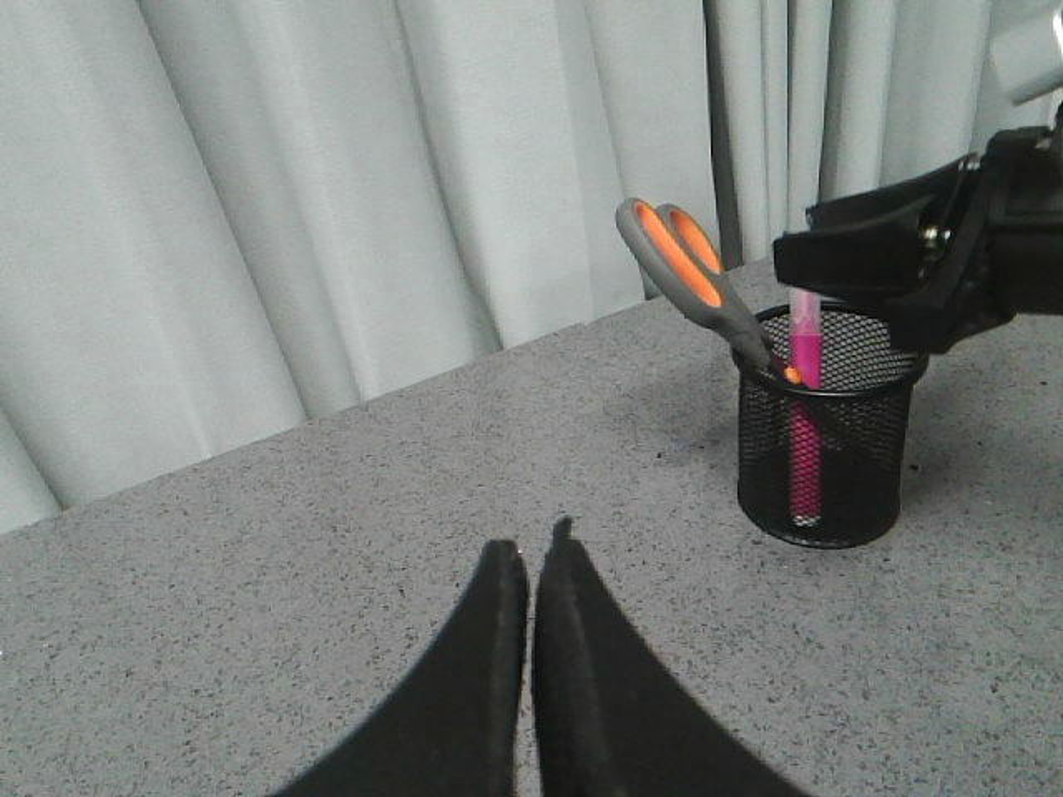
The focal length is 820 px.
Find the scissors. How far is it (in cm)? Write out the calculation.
Pixel: (670, 244)
Endpoints: (633, 197), (767, 369)
Size in the image = √((767 − 633)² + (369 − 197)²) = 218 px
True size ≈ 10.2 cm
Depth = focal length × true size ÷ size in the image = 820 × 10.2 ÷ 218 = 38.4 cm
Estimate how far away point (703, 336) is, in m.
0.60
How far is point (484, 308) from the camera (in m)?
0.62
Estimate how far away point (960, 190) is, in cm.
29.4
